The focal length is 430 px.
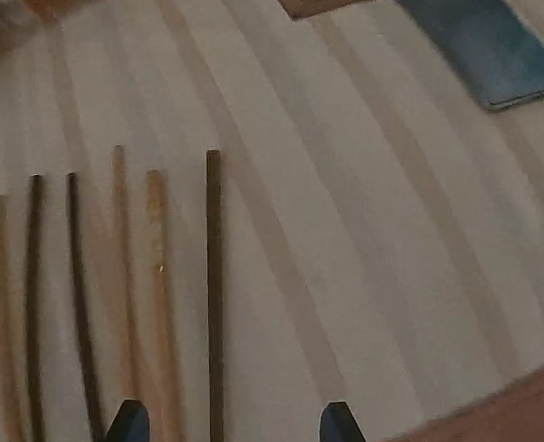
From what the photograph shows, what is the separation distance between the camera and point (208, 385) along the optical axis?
0.573 ft

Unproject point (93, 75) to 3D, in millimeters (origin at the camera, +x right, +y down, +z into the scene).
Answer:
(-108, -96, 246)

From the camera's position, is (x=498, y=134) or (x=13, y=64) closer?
(x=498, y=134)

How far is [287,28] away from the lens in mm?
230

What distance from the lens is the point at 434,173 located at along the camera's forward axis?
0.19m

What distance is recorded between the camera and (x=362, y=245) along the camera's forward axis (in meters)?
0.18

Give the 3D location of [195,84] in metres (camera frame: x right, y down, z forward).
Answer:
(-0.040, -0.077, 0.230)

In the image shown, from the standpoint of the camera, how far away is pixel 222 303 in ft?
0.61

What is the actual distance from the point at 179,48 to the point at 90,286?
14.7 centimetres

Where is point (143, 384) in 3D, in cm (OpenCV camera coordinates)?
(-5.9, 7.4, 18.0)

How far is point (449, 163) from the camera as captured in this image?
0.19 meters

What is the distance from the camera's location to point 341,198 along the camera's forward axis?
19.2cm

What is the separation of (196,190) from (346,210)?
2.83 inches

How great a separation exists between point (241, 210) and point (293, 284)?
1.67 inches

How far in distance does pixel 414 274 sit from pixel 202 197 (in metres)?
0.10

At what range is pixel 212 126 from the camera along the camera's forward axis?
0.716ft

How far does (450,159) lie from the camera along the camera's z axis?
187 mm

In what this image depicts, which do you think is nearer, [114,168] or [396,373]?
[396,373]

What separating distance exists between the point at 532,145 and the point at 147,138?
196 mm

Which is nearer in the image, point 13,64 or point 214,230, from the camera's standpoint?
point 214,230

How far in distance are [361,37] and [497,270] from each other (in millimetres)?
136
